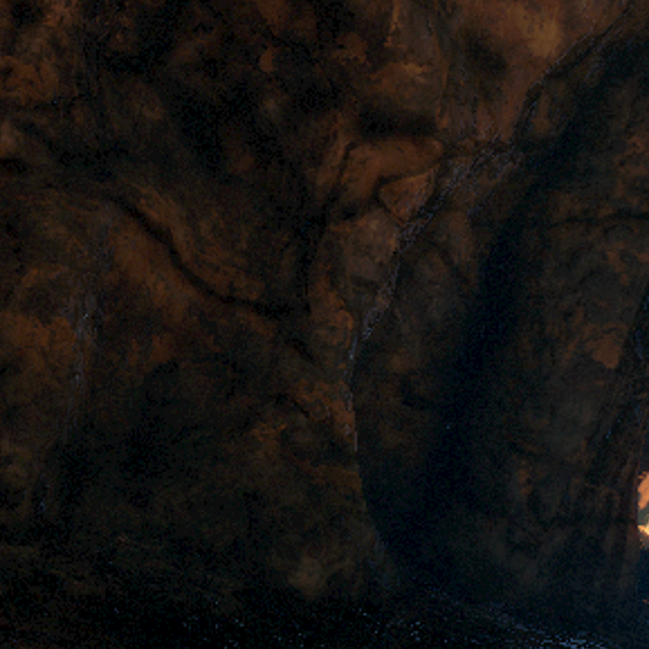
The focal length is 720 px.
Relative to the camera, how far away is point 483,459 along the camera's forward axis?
5.58 metres

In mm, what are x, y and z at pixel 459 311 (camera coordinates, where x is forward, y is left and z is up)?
(6094, -1059, 82)

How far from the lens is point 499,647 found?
3.65 meters

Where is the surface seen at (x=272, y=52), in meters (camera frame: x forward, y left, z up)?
(4.27, 0.33, 1.54)

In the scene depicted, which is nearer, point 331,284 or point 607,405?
point 331,284

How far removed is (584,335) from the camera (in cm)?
569

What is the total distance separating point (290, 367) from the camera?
3.99 metres

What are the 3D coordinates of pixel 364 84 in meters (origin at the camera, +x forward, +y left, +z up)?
(4.23, -0.20, 1.33)

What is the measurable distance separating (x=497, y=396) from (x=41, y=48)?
395 centimetres

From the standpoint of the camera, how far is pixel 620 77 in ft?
19.4

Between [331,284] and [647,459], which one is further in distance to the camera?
[647,459]

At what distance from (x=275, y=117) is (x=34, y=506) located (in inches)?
105

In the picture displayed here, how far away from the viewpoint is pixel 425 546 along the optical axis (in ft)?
18.3

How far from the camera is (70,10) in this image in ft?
12.1

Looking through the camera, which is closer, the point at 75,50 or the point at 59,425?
the point at 59,425

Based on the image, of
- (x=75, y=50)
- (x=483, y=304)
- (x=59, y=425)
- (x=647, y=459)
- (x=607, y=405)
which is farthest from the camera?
(x=647, y=459)

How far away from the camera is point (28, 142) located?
3371 millimetres

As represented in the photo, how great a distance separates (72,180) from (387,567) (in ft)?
9.58

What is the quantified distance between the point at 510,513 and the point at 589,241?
2146 mm

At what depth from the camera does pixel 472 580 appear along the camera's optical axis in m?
5.47

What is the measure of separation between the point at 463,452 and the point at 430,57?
298cm

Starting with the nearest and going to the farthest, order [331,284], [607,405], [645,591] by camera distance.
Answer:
[331,284] → [607,405] → [645,591]

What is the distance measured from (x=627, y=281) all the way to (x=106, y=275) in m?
3.94
